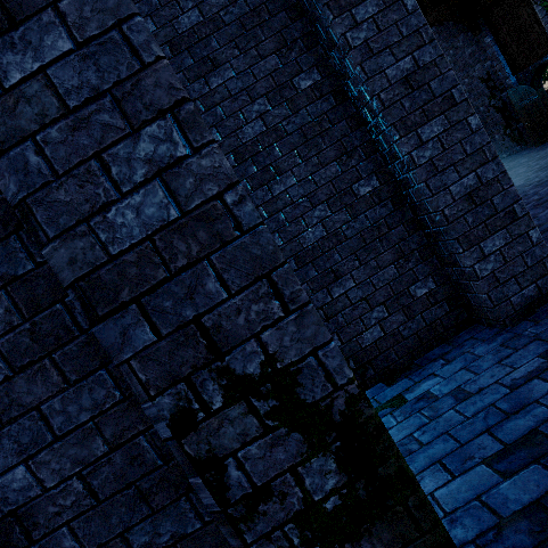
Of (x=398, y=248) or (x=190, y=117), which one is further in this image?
(x=398, y=248)

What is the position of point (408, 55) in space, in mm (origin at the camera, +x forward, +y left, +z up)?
(4401, -1534, 2518)

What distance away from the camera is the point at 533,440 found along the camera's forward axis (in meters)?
3.00

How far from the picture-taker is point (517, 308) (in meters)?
4.64

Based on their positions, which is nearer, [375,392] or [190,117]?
[190,117]

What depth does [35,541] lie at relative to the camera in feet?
5.47

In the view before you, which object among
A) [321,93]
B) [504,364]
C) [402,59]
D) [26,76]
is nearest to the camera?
[26,76]

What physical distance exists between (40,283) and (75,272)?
0.41 m

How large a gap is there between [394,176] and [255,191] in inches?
72.1

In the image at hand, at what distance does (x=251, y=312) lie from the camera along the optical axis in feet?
4.83

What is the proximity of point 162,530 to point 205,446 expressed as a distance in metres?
0.68

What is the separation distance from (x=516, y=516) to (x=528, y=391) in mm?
1337

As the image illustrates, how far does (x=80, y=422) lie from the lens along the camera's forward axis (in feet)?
5.51

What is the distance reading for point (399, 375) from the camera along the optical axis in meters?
4.97

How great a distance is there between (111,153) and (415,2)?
458 cm

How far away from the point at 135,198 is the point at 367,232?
3936 mm

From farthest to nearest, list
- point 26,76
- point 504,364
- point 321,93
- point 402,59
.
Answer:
1. point 321,93
2. point 402,59
3. point 504,364
4. point 26,76

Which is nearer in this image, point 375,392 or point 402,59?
point 402,59

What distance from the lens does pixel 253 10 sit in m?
4.68

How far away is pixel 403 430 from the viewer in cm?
388

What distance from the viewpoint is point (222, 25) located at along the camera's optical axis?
464 centimetres

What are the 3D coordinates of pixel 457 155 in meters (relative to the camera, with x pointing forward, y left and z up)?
(4.50, -2.14, 1.39)

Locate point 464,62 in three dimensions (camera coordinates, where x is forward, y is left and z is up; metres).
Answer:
(17.69, -8.67, 9.71)
